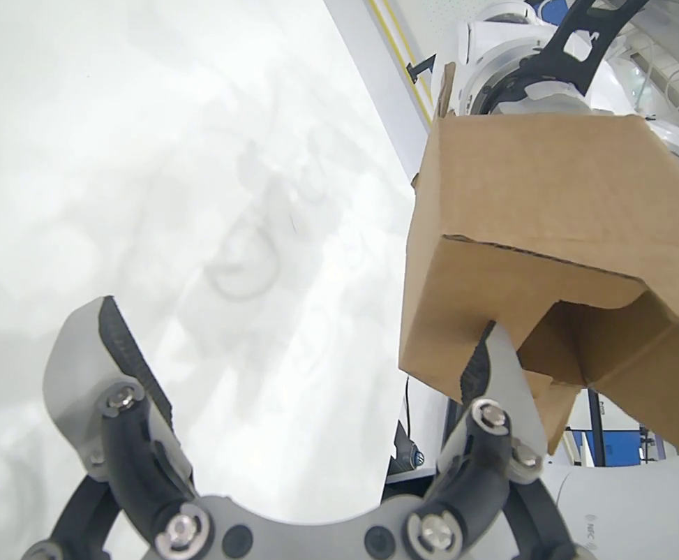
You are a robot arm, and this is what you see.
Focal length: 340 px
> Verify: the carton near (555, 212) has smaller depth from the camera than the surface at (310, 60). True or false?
True
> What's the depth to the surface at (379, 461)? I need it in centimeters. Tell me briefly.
The surface at (379, 461) has a depth from the camera of 40.1 centimetres.
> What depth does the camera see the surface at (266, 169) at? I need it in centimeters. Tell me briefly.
From where the picture was taken, the surface at (266, 169) is about 33.3 centimetres away.
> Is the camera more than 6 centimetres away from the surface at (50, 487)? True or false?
True
